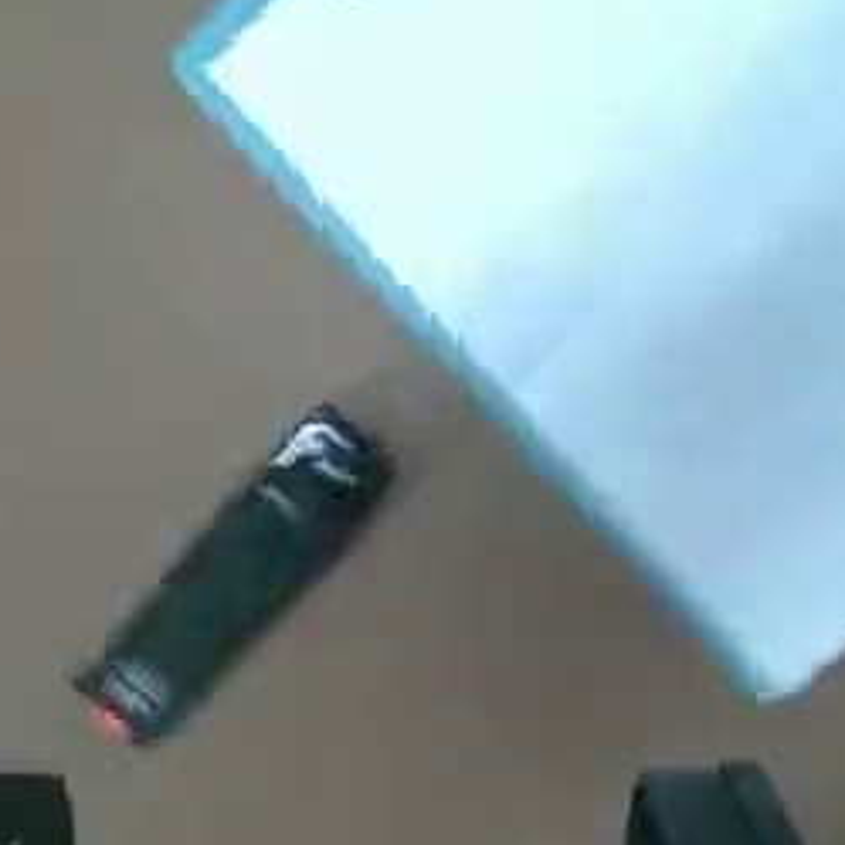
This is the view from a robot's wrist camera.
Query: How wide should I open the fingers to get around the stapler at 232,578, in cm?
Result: 4 centimetres
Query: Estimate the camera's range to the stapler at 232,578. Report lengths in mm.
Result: 404 millimetres
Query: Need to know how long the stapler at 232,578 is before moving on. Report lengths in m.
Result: 0.13 metres
